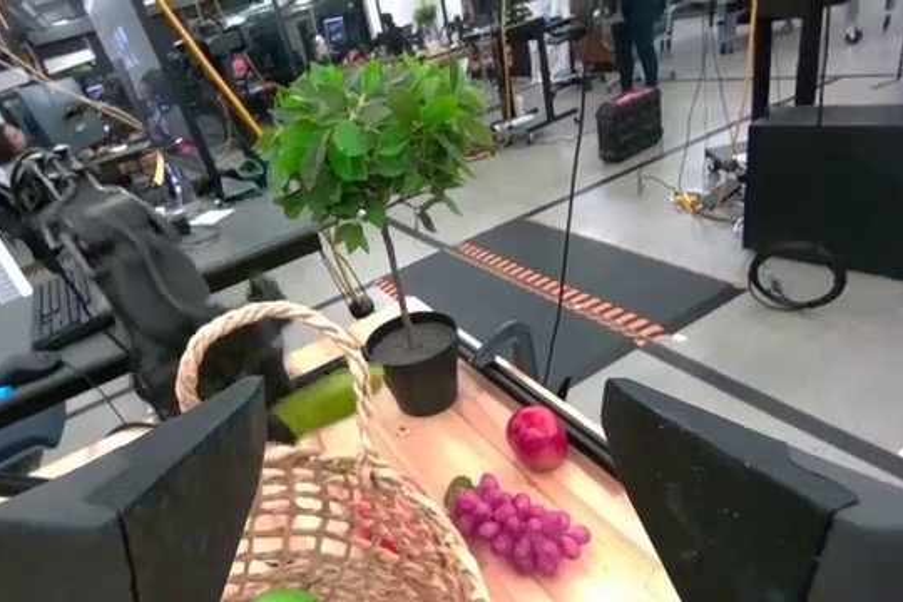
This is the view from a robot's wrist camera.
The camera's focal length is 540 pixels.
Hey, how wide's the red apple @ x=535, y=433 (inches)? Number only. 2
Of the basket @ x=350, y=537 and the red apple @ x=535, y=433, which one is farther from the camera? red apple
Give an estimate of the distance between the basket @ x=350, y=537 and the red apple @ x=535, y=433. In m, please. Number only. 0.23
